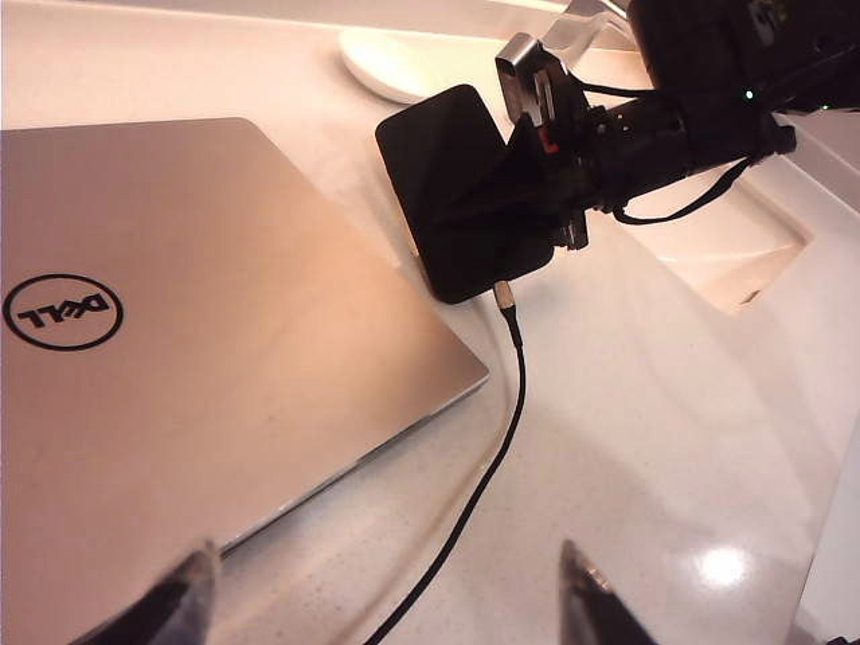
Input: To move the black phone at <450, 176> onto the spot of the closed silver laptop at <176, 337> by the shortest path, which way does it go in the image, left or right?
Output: left
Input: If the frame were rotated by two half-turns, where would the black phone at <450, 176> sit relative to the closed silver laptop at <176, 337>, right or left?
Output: right
